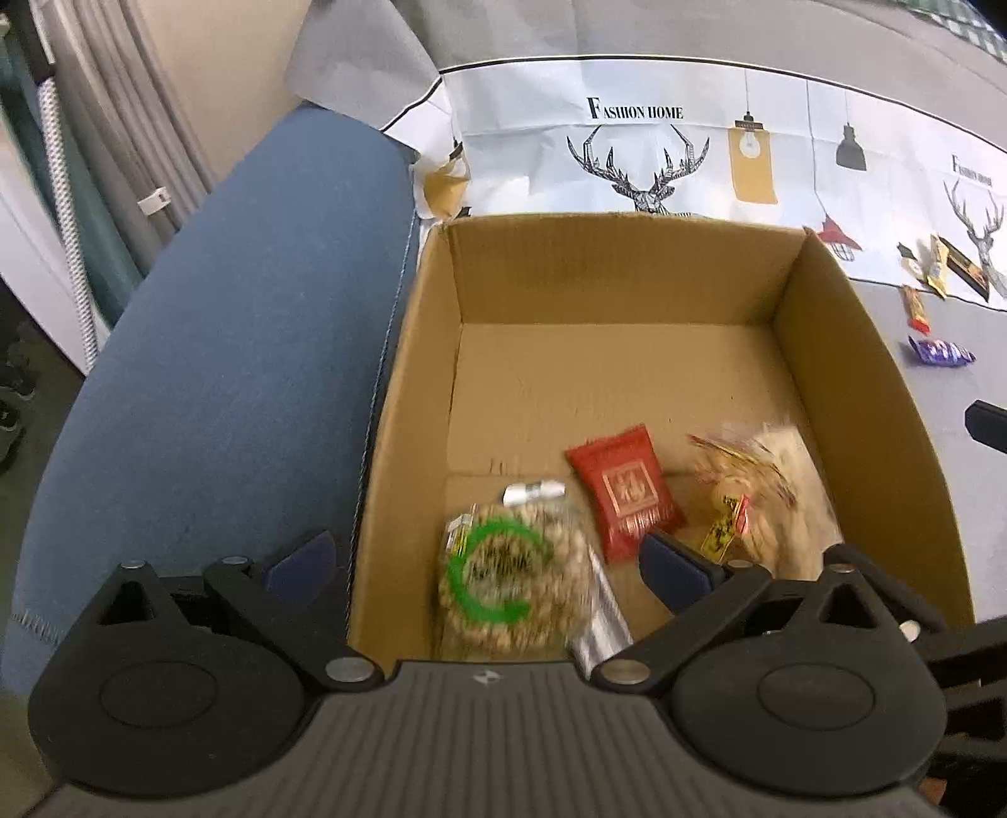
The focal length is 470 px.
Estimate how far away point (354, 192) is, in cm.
34.4
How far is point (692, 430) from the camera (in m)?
0.302
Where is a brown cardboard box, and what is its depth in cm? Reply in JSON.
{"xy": [611, 271], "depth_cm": 32.0}
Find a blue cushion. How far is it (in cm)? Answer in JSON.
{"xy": [208, 353], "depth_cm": 22.0}
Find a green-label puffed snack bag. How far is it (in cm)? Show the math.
Pixel: (504, 582)
Opposite edges: (437, 580), (593, 578)
Apparent span = √((593 − 437)² + (580 − 578)²) = 156 px
Physical span ≈ 8.0 cm
Distance = focal length × physical span / apparent span = 470 × 8.0 / 156 = 24.1 cm
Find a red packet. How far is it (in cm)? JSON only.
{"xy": [624, 491], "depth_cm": 27.1}
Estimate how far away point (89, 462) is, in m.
0.172
